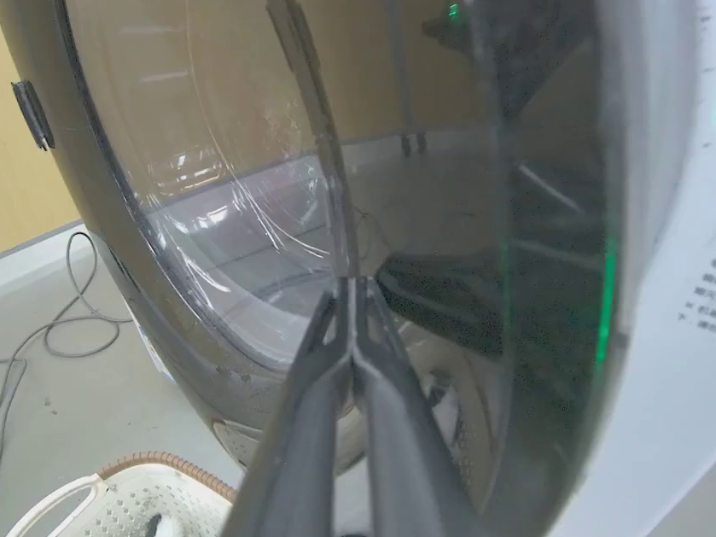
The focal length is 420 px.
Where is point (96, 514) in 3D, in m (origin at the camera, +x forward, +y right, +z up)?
(0.427, -0.279, -0.263)

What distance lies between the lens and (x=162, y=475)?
1.474 ft

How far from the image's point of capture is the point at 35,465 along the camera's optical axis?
1.957ft

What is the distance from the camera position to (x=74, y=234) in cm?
104.8

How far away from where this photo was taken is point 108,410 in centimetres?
67.6

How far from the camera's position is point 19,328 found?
2.744ft

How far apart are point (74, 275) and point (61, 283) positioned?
0.106ft

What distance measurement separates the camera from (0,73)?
0.797 metres

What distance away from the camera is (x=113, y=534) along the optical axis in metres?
0.446

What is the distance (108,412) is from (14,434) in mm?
149

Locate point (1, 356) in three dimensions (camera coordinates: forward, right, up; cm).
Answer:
(77.1, -69.3, -17.1)

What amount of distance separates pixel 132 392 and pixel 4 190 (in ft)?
1.904

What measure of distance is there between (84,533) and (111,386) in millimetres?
337

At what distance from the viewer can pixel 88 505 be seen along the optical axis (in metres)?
0.416

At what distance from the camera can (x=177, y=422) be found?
2.144 feet

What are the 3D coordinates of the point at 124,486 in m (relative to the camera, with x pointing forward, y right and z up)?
(0.443, -0.256, -0.239)
